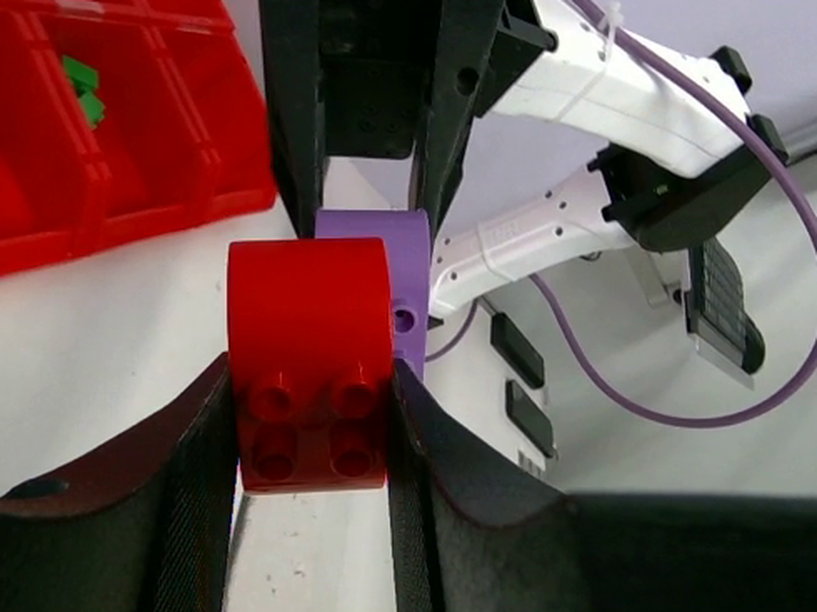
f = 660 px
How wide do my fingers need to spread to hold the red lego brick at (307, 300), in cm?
Around 3.2 cm.

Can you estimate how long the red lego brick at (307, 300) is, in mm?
Around 52 mm.

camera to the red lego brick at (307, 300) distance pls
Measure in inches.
Around 5.0 in.

